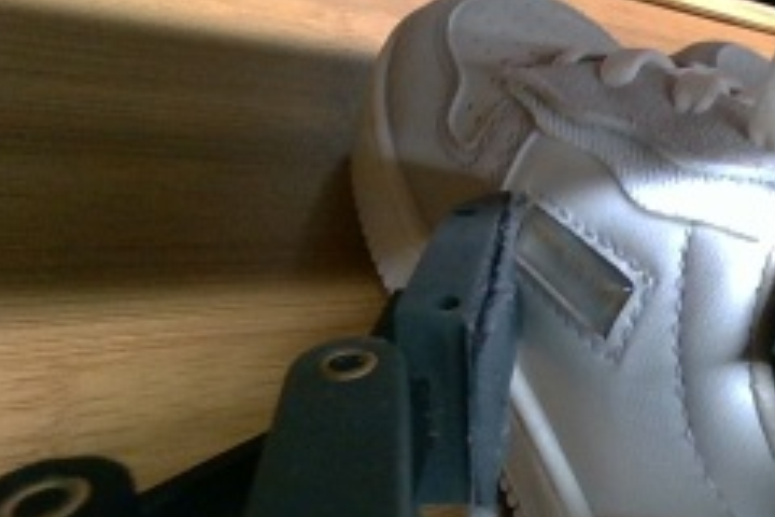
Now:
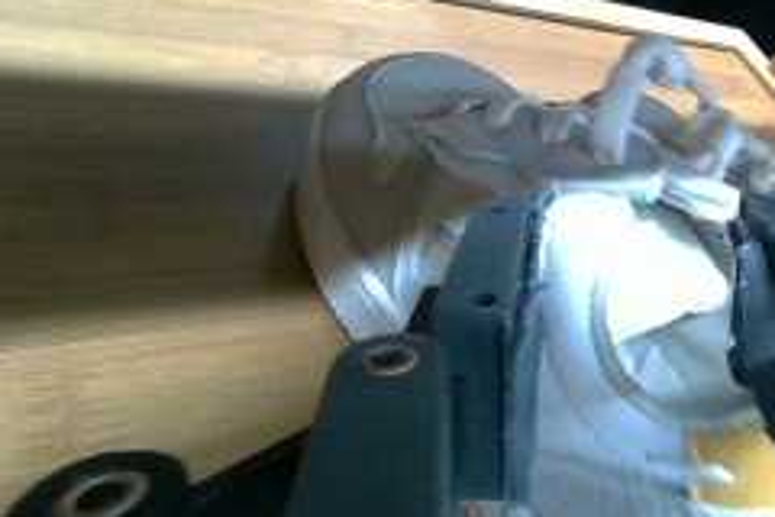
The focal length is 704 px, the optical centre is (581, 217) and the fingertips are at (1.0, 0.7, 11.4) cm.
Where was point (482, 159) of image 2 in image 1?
[596, 125]
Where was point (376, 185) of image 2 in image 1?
[456, 146]
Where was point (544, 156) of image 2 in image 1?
[680, 129]
